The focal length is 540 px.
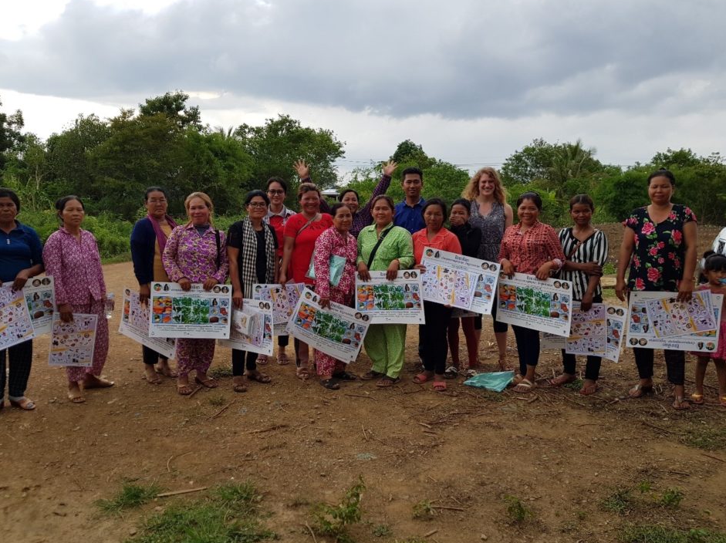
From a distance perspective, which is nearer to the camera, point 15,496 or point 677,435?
point 15,496

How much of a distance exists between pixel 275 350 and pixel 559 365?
10.6 feet

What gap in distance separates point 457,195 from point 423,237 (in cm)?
1250

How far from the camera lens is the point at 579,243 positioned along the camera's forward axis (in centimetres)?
475

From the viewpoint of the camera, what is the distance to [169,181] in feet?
81.9

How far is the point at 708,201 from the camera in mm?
17624

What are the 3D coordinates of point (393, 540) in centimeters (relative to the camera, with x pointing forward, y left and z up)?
(286, -16, -142)

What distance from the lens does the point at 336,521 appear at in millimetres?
2987

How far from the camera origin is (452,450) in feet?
12.7

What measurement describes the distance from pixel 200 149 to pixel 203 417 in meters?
23.4

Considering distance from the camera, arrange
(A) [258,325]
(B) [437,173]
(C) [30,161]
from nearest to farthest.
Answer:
(A) [258,325]
(B) [437,173]
(C) [30,161]

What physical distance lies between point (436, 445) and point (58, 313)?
3.38m

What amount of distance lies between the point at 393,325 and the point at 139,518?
276cm

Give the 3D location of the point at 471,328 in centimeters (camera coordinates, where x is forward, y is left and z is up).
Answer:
(541, -108, -57)

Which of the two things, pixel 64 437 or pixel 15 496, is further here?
pixel 64 437

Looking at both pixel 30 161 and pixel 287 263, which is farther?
pixel 30 161

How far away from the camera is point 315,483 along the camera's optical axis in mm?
3458

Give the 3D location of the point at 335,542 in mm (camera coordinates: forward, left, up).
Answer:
(2828, 145, -1415)

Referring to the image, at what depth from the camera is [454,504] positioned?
126 inches

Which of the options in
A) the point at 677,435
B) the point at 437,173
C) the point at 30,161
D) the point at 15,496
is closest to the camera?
the point at 15,496

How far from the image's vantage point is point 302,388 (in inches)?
201

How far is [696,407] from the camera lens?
460cm

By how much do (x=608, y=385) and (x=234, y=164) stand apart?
25.8 metres
